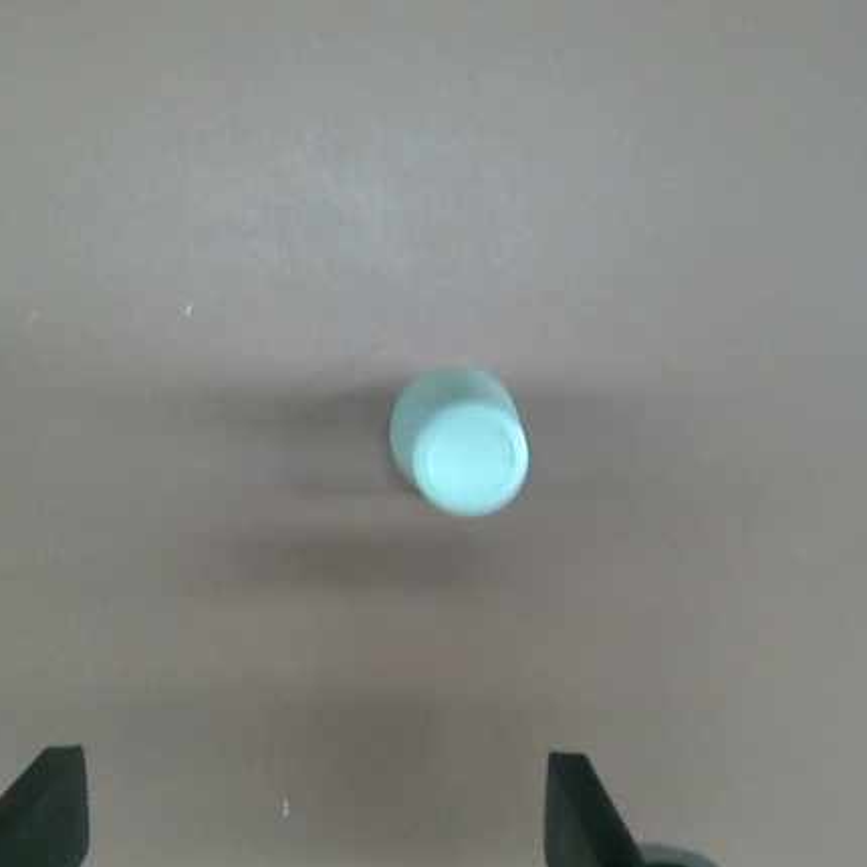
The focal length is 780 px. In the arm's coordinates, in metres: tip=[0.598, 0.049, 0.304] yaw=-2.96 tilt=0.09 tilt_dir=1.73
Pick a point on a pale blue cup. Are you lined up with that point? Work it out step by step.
Pale blue cup: at (458, 442)
Going straight down, the gripper lands at: (353, 479)
Gap right in the image ≈ 0.052 m
Gap up in the image ≈ 0.035 m
Image right, in the arm's axes = (cos(yaw), sin(yaw)) = (cos(-2.96), sin(-2.96)) = (-0.984, -0.181)
Image up, in the arm's axes = (-sin(yaw), cos(yaw)) = (0.181, -0.984)
Move = gap right × image right + gap up × image up = 0.052 × (-0.984, -0.181) + 0.035 × (0.181, -0.984) = (-0.045, -0.044) m
Goal = tip + move = (0.598, 0.049) + (-0.045, -0.044) = (0.553, 0.005) m
Length of the move = √((-0.045)² + (-0.044)²) = 0.063 m
Lined up (within 0.02 m)? 0.063 ≥ 0.02, so no
